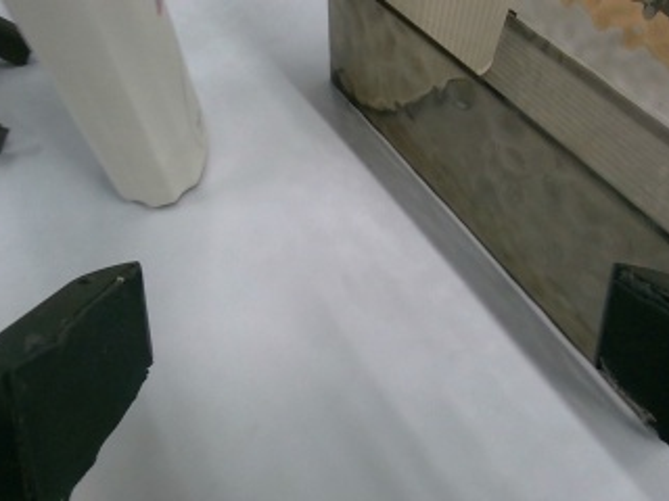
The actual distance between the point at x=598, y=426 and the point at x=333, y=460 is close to 105 millimeters.
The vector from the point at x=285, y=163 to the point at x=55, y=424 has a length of 205 millimeters.
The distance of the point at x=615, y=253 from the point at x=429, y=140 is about 99 millimeters.
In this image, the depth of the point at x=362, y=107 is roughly 264 millimeters.
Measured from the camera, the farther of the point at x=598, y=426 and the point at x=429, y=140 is the point at x=429, y=140.
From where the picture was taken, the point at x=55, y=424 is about 61 millimeters away.
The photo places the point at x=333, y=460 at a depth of 173 millimeters.
